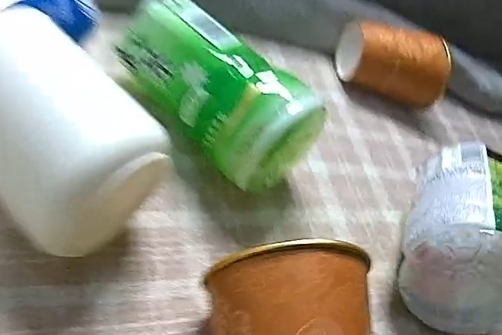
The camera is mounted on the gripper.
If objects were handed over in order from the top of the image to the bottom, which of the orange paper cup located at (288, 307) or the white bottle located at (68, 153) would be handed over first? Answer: The white bottle.
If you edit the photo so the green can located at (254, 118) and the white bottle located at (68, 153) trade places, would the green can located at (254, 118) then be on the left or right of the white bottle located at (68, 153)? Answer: Left.
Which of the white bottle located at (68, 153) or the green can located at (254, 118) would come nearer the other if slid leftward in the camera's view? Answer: The green can.
